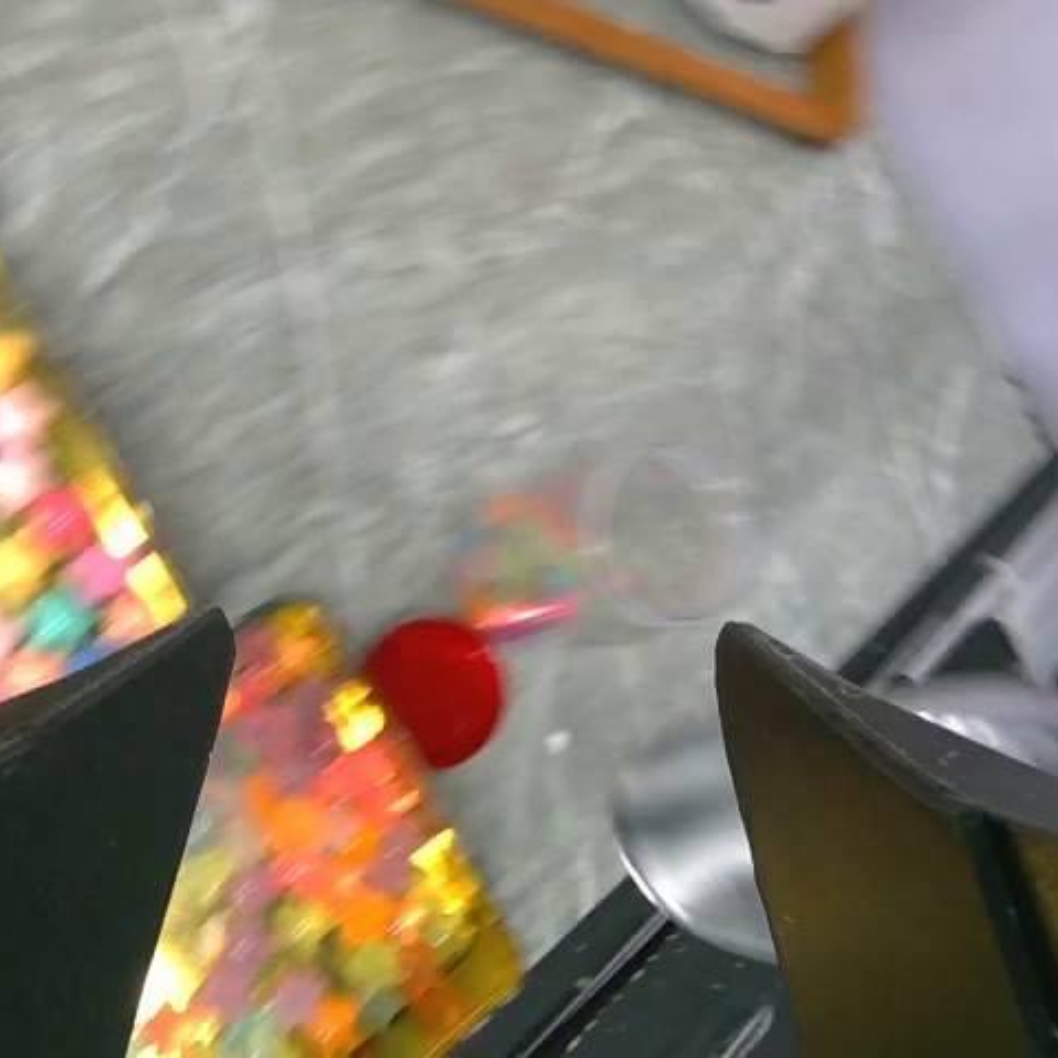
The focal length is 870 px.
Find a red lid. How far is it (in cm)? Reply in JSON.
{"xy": [430, 671], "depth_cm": 36.9}
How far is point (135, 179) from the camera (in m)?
0.352
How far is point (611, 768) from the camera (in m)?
0.409
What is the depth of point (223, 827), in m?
0.320
